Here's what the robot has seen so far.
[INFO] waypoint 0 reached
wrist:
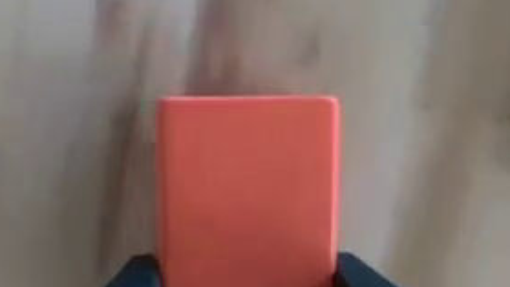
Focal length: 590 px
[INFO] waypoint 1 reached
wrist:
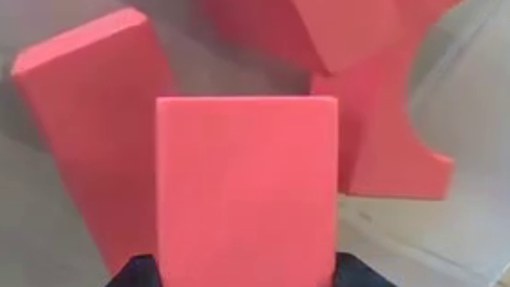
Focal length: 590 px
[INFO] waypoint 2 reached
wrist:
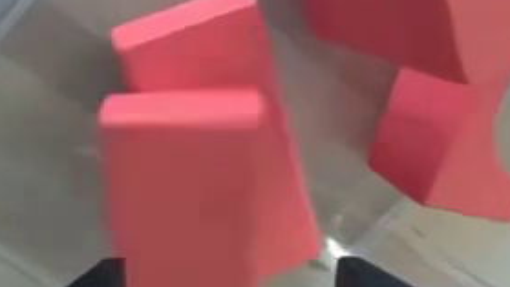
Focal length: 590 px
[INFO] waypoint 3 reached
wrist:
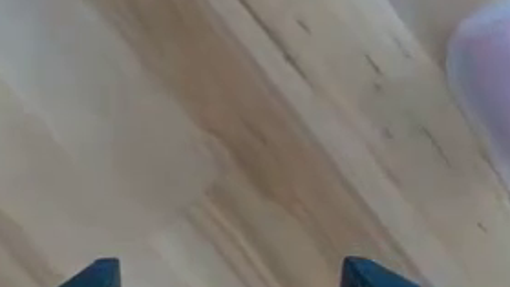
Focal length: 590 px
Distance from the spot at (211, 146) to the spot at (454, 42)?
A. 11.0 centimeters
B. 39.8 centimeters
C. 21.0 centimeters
A.

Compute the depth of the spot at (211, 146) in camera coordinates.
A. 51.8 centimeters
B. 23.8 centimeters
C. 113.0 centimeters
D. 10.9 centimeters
B.

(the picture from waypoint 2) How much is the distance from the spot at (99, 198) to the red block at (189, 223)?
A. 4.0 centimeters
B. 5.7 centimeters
B.

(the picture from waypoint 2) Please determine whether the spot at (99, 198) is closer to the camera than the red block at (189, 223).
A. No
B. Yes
A.

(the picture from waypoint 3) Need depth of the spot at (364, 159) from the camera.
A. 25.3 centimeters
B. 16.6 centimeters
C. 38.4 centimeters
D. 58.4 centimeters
A.

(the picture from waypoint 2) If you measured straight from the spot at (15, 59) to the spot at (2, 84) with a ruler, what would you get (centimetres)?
0.7 centimeters

